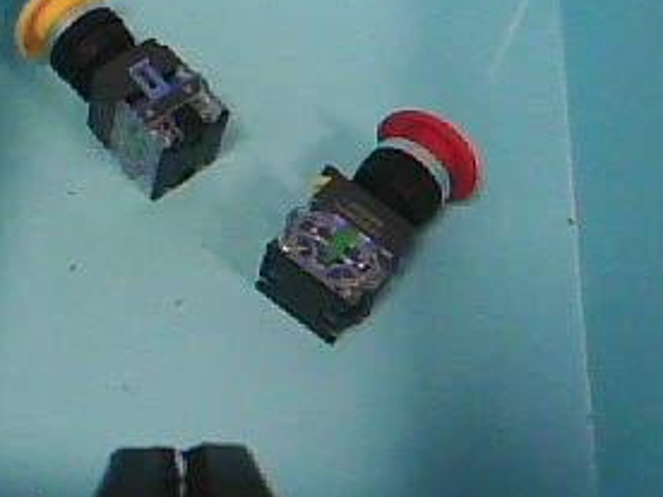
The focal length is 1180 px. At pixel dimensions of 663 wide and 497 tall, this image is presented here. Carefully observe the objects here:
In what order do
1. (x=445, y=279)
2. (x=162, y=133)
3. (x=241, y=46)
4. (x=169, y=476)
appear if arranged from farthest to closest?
1. (x=241, y=46)
2. (x=445, y=279)
3. (x=162, y=133)
4. (x=169, y=476)

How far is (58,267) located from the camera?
1.255 feet

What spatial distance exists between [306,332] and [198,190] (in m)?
0.07

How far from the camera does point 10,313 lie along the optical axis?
0.37m

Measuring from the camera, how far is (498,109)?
0.46 m

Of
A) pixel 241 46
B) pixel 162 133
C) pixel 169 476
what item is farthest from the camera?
pixel 241 46

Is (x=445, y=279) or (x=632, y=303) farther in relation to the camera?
(x=445, y=279)

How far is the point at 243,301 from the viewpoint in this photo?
1.281ft

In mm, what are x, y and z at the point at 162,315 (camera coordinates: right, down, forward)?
(-55, 22, 381)

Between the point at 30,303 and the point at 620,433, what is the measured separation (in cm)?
18.6

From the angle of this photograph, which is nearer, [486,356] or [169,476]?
[169,476]

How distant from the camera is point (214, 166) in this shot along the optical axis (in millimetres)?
417

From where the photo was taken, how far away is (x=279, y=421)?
0.37 m

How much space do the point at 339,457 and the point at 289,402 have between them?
0.91 inches

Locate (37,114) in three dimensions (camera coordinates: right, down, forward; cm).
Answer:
(-10.5, -4.8, 41.5)

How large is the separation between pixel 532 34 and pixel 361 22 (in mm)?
67

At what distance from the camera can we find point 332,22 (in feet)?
1.52

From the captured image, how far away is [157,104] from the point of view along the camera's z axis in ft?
1.24

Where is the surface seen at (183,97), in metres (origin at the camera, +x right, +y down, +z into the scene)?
(-0.048, -0.049, 0.383)

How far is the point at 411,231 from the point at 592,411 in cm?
8.2

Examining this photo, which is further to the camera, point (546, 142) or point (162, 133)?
point (546, 142)

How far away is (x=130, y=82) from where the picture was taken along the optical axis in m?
0.38

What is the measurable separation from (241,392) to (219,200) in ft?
0.24
